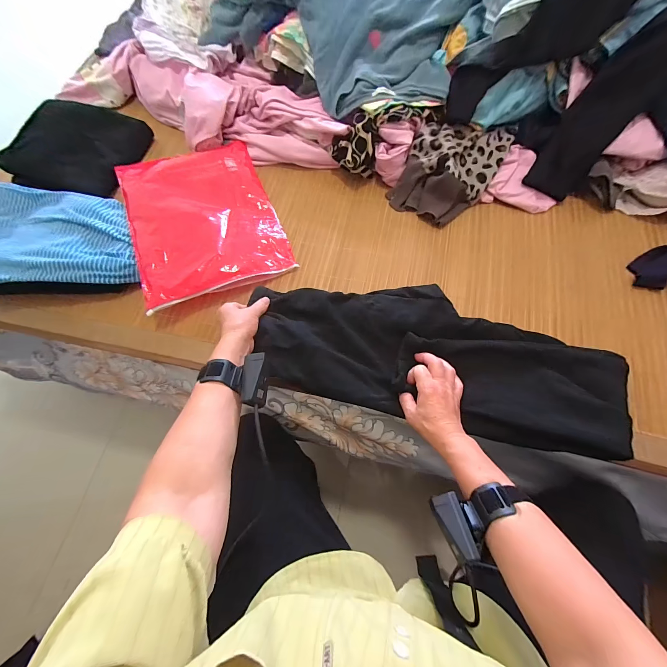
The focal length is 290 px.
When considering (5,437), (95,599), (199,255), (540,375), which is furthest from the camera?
(5,437)

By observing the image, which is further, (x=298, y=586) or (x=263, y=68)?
(x=263, y=68)

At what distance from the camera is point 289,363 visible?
0.488 m

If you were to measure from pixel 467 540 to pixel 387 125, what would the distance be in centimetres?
71.3

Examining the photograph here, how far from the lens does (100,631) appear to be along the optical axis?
0.576 feet

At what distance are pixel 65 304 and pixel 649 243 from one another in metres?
1.161

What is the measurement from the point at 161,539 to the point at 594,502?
0.608 meters

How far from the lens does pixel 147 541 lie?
22.8cm

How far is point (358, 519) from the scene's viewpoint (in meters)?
0.891

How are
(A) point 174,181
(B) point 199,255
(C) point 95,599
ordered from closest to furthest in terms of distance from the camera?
(C) point 95,599
(B) point 199,255
(A) point 174,181

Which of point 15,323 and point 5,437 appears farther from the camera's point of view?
point 5,437

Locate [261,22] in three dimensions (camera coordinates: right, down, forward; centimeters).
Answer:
(-17.4, -75.2, 71.3)

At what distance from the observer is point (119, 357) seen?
59.7cm

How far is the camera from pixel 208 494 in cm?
29.7

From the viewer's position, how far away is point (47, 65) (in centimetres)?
97.3

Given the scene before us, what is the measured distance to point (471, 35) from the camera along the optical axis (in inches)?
24.86

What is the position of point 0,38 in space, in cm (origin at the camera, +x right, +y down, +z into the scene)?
(-94.7, -83.9, 83.8)

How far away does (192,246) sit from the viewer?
1.911ft

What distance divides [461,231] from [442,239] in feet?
0.158

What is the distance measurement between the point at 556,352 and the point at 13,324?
1.021 meters

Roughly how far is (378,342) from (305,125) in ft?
1.677

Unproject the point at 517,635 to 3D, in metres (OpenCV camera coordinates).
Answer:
(0.214, 0.350, 0.342)
